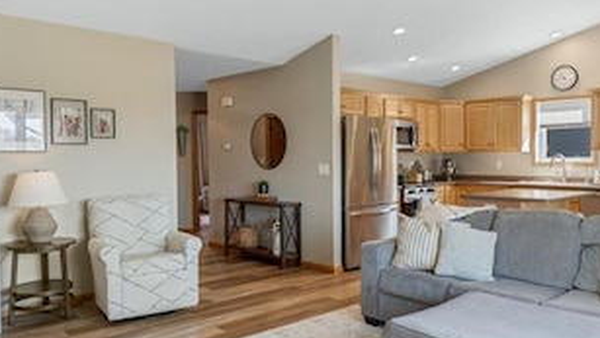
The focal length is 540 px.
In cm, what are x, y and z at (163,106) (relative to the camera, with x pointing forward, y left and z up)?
(542, 133, 62)

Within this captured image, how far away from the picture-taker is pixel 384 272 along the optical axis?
4025 millimetres

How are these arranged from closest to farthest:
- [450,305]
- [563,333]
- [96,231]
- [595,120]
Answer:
[563,333], [450,305], [96,231], [595,120]

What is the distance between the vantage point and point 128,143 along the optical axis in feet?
17.1

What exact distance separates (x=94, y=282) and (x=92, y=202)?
2.26ft

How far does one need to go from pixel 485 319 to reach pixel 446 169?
20.1ft

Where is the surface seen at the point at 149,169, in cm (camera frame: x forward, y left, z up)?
(538, 145, 0)

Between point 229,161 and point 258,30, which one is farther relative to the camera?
point 229,161

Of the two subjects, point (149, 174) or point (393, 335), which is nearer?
point (393, 335)

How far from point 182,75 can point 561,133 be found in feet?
17.5

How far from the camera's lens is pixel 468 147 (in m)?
8.31

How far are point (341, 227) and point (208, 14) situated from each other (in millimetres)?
2686

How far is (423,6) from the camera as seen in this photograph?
215 inches

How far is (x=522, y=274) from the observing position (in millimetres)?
3661

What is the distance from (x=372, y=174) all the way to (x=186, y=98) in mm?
4299

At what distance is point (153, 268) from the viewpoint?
439 cm

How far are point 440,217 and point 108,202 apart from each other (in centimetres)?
287

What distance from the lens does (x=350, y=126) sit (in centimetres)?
600

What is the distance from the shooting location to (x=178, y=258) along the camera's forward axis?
4535 mm

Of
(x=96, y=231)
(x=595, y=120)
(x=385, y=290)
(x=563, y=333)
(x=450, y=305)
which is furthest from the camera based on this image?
(x=595, y=120)

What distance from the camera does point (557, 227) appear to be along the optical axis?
361cm

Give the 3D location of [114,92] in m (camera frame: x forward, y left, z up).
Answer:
(5.10, 1.70, 0.71)

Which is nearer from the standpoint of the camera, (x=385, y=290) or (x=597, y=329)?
(x=597, y=329)
